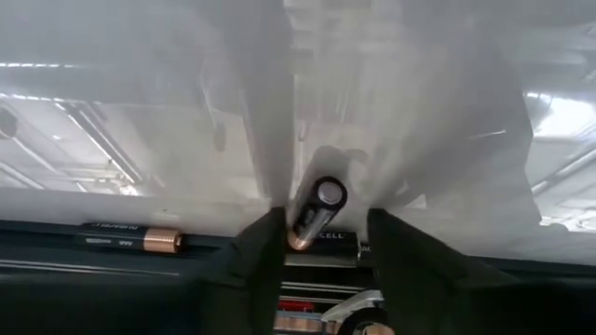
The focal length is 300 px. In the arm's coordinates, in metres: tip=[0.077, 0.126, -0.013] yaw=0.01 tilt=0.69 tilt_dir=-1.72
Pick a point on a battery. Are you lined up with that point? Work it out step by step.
Battery: at (317, 213)
Going straight down, the gripper lands at: (328, 223)
Offset right in the picture ≈ -0.004 m
Offset up in the picture ≈ 0.025 m
Picture right, in the arm's axes = (cos(yaw), sin(yaw)) = (cos(0.01), sin(0.01)) = (1.000, 0.010)
Picture up, in the arm's axes = (-sin(yaw), cos(yaw)) = (-0.010, 1.000)
Move = offset right × picture right + offset up × picture up = -0.004 × (1.000, 0.010) + 0.025 × (-0.010, 1.000) = (-0.004, 0.025) m
New position = tip + move = (0.077, 0.126) + (-0.004, 0.025) = (0.073, 0.151) m
Distance to move = √((-0.004)² + 0.025²) = 0.025 m
Lined up (within 0.02 m)? 0.025 ≥ 0.02, so no
